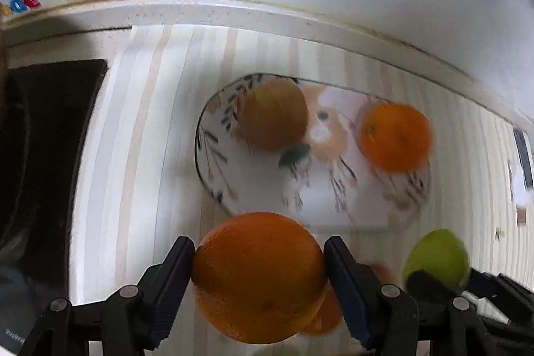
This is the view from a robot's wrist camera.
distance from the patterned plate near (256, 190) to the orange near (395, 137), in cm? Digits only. 14.5
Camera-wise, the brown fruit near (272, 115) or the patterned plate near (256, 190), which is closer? brown fruit
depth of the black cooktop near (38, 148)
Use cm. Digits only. 21.5
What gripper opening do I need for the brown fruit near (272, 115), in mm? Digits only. 65
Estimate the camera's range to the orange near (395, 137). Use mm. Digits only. 218
